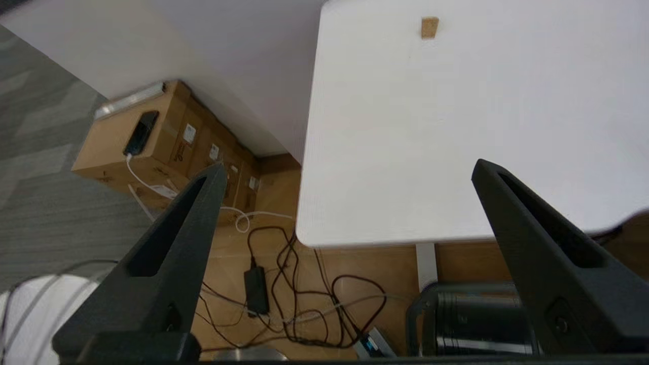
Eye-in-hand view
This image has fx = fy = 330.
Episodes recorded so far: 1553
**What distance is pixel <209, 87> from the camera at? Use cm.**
Close to 116.1 cm.

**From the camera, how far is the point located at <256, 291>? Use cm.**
Close to 134.6 cm.

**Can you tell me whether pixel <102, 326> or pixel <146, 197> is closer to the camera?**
Pixel <102, 326> is nearer the lens.

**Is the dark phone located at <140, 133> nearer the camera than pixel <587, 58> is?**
No

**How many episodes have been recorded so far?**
1553 episodes

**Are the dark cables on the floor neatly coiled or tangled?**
They are lying in a loose tangle.

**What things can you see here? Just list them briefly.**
White tabletop, cardboard boxes, dark phone, cables, black adapter-like block, gripper fingers

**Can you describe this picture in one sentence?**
Seen from above between two dark gripper fingers, a white tabletop stands over a brown floor with tangled cables, next to cardboard boxes with a dark phone on top.

